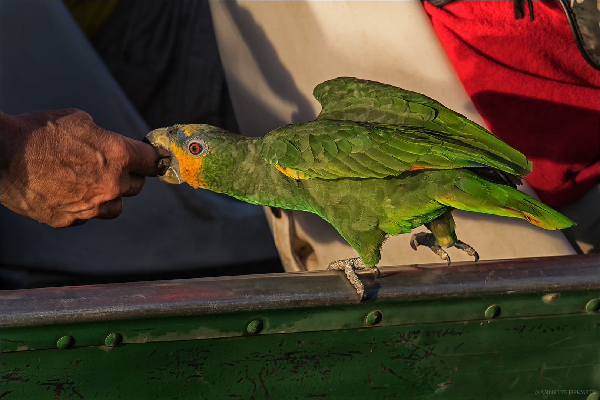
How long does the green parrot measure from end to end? 32.0 cm.
